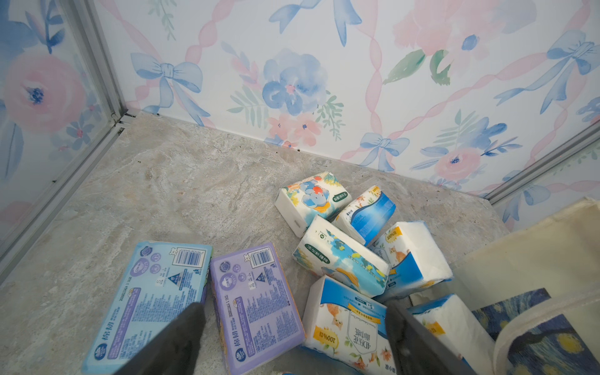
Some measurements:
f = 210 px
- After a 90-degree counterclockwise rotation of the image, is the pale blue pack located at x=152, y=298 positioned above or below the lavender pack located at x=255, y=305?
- below
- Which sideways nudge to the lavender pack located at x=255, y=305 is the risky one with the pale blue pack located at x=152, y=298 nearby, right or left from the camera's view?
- left
